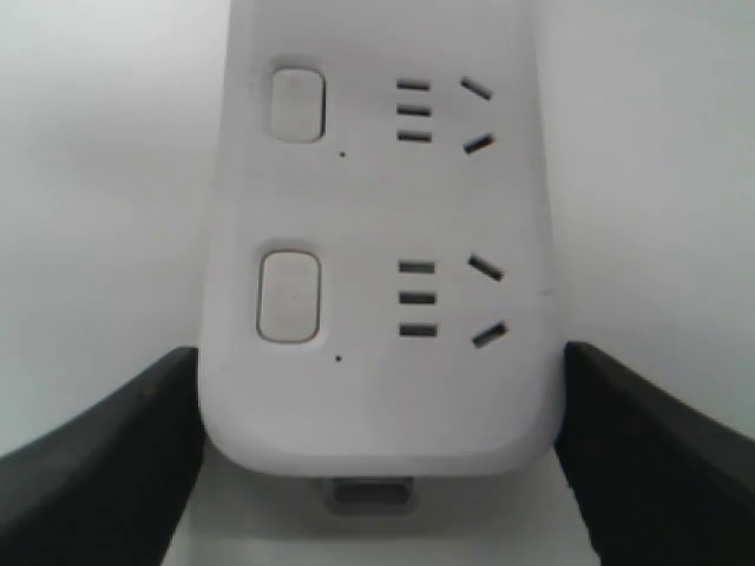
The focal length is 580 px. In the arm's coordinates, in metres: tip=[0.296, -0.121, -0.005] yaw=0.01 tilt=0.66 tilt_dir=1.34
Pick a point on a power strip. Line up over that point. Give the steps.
Power strip: pixel (381, 339)
Going straight down, the gripper lands at: (383, 411)
Offset right in the image ≈ -0.004 m
Offset up in the image ≈ 0.013 m
Image right, in the arm's axes = (cos(yaw), sin(yaw)) = (cos(0.01), sin(0.01)) = (1.000, 0.010)
Image up, in the arm's axes = (-sin(yaw), cos(yaw)) = (-0.010, 1.000)
Move = offset right · image right + offset up · image up = -0.004 · (1.000, 0.010) + 0.013 · (-0.010, 1.000) = (-0.004, 0.013) m
Target = tip + move = (0.296, -0.121) + (-0.004, 0.013) = (0.292, -0.108) m
Length of the move = √((-0.004)² + 0.013²) = 0.014 m
Already lined up (within 0.02 m)? 0.014 < 0.02, so yes
